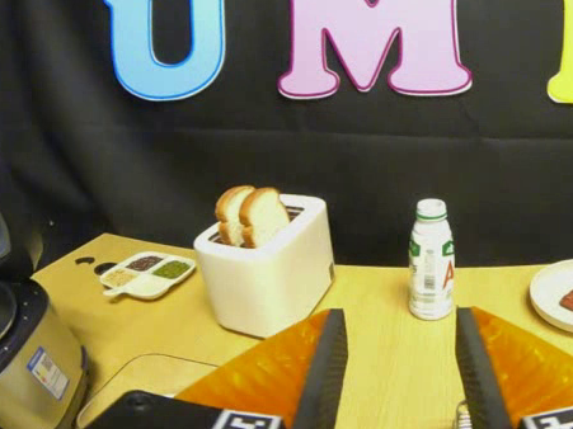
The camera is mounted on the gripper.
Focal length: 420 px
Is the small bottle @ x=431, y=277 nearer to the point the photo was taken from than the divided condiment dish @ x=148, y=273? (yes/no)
Yes.
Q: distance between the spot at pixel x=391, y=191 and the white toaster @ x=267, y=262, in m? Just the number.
0.359
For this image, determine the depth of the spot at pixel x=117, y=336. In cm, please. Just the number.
57.9
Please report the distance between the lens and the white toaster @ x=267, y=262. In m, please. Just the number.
0.513
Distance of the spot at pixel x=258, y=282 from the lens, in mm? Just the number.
520
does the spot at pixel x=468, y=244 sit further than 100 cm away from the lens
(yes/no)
No.
